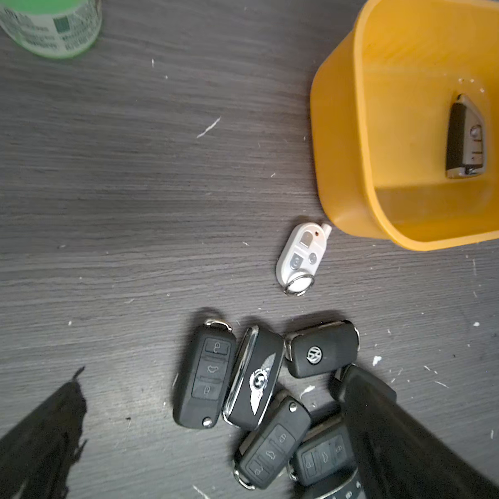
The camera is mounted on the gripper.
### Suppose the robot picks up the green jar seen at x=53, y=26, then the black flip key seen at x=203, y=381. Which way does its hand move between the picks, left or right?
right

### With x increasing rightward in the image, would sorting the list [the black flip key seen at x=203, y=381, the green jar] by ascending x leave it unchanged?
no

